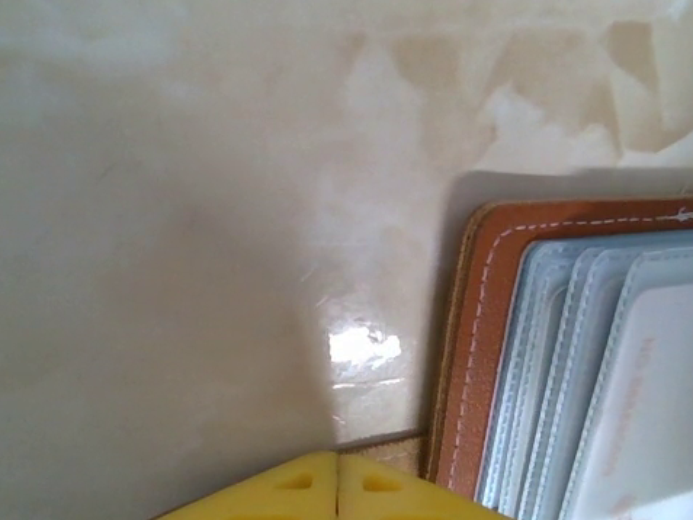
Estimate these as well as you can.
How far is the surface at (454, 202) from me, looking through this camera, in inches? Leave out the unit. 3.4
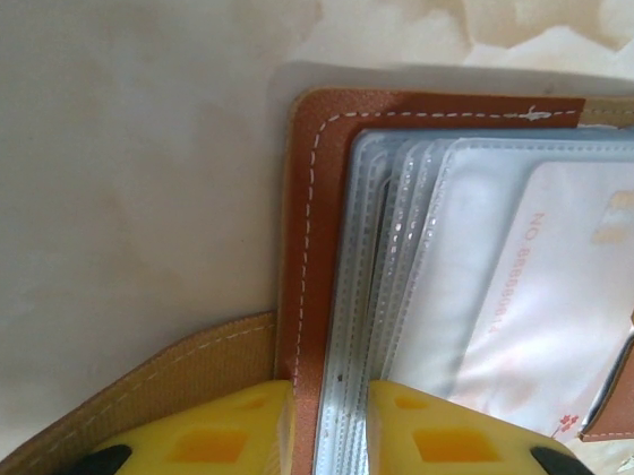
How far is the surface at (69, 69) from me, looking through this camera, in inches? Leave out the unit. 2.2
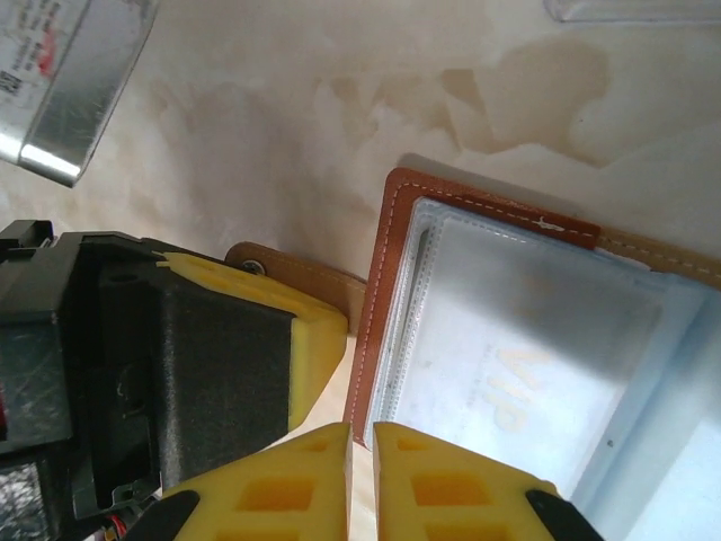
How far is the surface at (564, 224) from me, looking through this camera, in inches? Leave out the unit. 4.2
